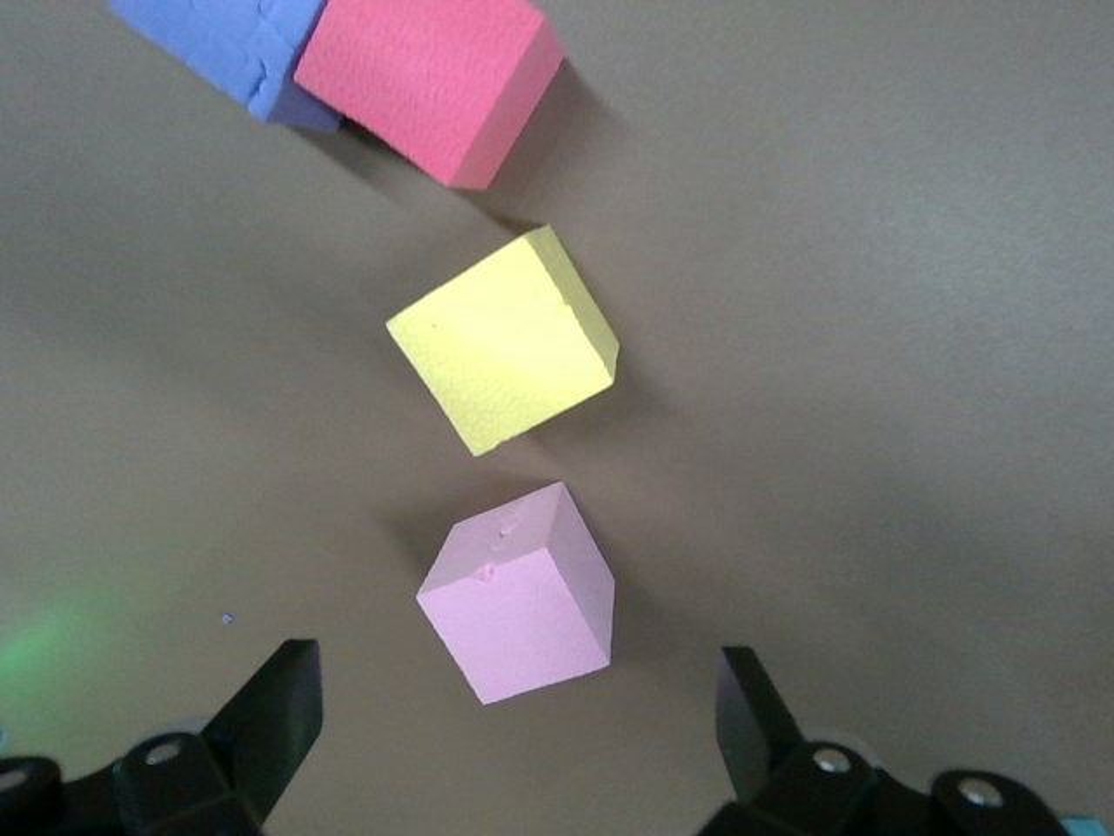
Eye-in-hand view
### how far between the pink block located at (519, 594) and the yellow block located at (502, 340)
10.2 cm

### Do you know how wide the pink block located at (519, 594) is?
8.3 cm

### Need depth of the pink block located at (519, 594) from the camera.
26.7 cm

